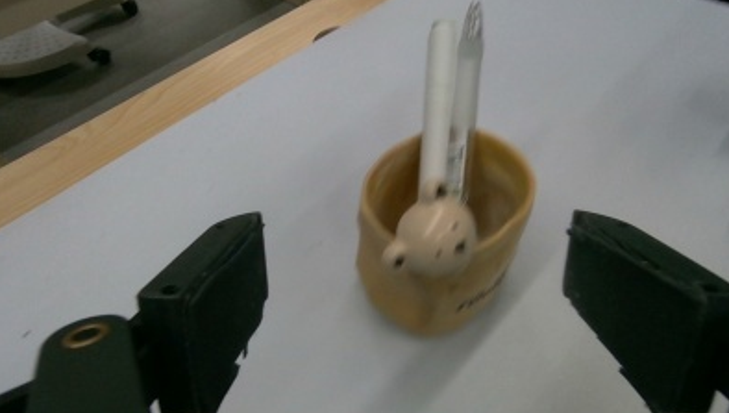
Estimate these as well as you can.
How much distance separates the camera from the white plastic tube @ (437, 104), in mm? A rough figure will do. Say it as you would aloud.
one hundred seventy-one millimetres

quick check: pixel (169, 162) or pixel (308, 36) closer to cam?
pixel (169, 162)

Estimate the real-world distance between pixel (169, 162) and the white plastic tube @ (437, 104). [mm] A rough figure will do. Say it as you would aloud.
two hundred twenty-five millimetres

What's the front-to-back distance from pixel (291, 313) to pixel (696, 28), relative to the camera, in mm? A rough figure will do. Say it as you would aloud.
one hundred twenty millimetres

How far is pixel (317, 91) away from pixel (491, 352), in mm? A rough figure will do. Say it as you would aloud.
two hundred forty-three millimetres

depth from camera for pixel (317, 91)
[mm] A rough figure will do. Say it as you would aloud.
three hundred forty-one millimetres

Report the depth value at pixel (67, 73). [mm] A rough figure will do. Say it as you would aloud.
one thousand five hundred twenty-five millimetres

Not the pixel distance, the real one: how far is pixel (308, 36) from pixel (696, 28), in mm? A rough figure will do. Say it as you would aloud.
three hundred sixty-four millimetres

